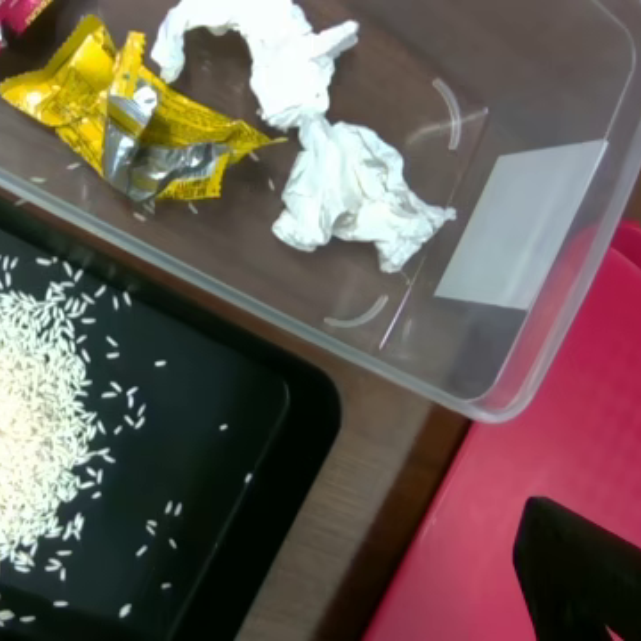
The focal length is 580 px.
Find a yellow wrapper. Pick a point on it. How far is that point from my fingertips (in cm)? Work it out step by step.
Where the fingertips would meet: at (236, 527), depth ≈ 9.5 cm
Yellow wrapper: at (191, 139), depth ≈ 24.7 cm
Ahead = object depth − fingertip depth = 24.7 − 9.5 = 15.2 cm
Right of the fingertips ≈ -2.1 cm
Down from the fingertips ≈ -11.2 cm
Straight-line distance = √(ahead² + right² + down²) = √(15.2² + (-2.1)² + (-11.2)²) = 19.0 cm
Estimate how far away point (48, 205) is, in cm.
21.1
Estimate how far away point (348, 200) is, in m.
0.28
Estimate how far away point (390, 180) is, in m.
0.28
